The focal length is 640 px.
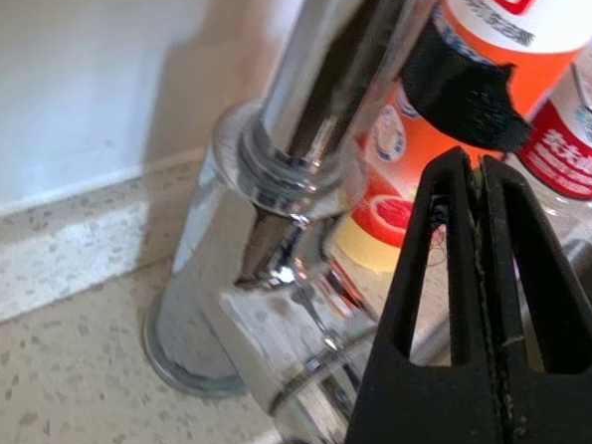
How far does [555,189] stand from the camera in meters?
0.288

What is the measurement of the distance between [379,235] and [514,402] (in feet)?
0.683

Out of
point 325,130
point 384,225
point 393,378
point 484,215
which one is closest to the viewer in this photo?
point 393,378

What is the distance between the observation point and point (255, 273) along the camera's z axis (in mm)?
194

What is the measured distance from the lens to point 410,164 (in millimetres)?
250

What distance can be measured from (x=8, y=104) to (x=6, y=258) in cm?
5.1

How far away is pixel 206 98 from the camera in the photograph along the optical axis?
0.835ft

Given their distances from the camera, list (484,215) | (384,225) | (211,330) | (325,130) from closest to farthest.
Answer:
1. (484,215)
2. (325,130)
3. (211,330)
4. (384,225)

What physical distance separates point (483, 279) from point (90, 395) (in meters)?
0.181

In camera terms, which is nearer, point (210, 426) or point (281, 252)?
point (281, 252)

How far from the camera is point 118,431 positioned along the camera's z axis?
234 millimetres

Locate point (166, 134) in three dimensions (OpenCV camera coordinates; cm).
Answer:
(-4.7, -3.3, 25.4)

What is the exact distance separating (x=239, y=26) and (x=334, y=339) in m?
0.122

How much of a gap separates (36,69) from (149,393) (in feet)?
0.384

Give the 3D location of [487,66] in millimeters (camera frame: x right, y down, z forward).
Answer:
(65, -53, 209)

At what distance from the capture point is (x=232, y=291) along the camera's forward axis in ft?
0.651

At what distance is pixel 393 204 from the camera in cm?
26.6

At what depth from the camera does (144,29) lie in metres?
0.218

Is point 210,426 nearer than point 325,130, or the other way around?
point 325,130

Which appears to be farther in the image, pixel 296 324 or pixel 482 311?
pixel 296 324

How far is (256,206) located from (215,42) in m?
0.088

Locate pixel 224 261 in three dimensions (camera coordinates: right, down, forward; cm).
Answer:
(-2.0, 1.2, 19.6)

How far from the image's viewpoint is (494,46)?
8.00 inches
